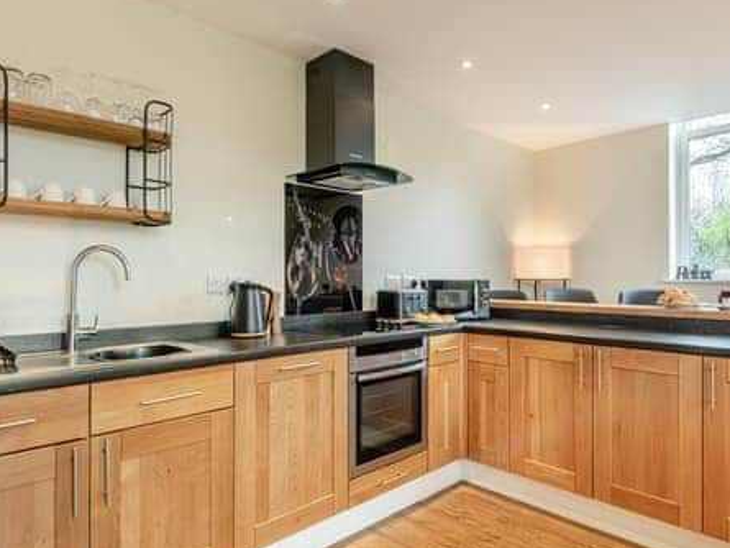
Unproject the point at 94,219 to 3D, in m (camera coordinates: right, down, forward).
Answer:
(-1.16, -0.24, 2.28)

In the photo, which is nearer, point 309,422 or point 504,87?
point 309,422

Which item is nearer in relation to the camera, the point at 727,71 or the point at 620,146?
the point at 727,71

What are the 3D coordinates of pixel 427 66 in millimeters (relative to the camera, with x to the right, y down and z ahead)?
(405, -1326, 3091)

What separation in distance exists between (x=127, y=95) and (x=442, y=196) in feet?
7.77

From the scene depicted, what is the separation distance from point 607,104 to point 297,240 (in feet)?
8.57

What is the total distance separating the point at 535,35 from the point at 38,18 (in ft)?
7.61

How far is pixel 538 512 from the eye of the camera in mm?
2556

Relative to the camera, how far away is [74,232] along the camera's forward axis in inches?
88.3

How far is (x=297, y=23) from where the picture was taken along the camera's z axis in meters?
2.58

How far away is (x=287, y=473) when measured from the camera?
220cm

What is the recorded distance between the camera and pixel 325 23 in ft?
8.45

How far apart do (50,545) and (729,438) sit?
8.01 feet

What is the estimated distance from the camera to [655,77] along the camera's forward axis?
308cm

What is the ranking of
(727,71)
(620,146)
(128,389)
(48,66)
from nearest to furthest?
1. (128,389)
2. (48,66)
3. (727,71)
4. (620,146)

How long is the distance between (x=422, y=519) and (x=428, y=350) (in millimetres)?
850

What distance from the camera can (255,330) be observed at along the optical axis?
2618 mm

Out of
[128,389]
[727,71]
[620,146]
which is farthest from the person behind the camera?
[620,146]

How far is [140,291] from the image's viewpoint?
2.41 m

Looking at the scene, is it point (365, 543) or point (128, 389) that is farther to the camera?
point (365, 543)

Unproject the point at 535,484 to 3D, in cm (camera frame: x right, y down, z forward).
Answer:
(92, 112, 262)

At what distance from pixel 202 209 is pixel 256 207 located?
31 centimetres

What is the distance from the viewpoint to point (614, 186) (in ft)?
14.6
